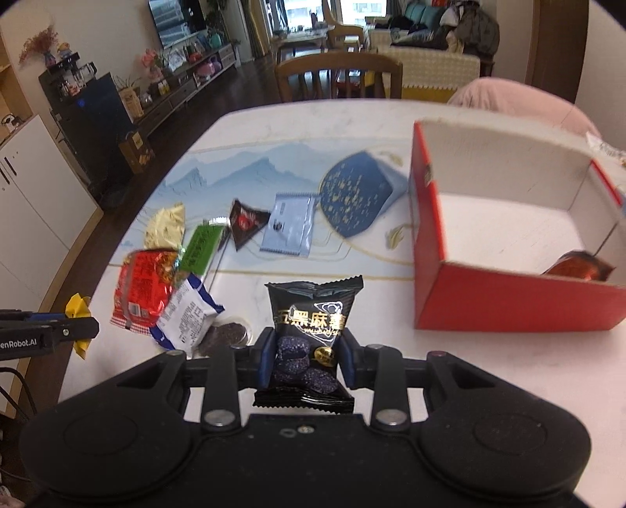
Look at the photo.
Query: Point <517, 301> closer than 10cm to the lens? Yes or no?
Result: no
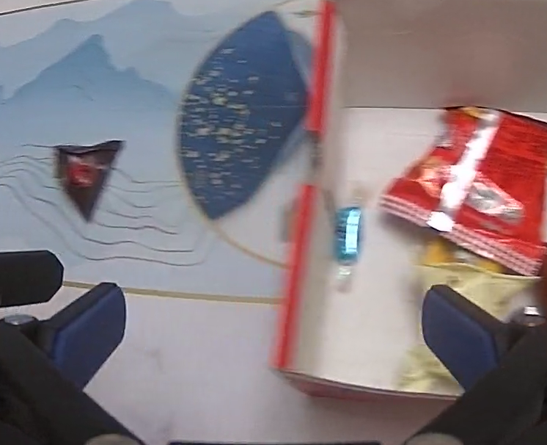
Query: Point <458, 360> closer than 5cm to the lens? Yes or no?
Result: no
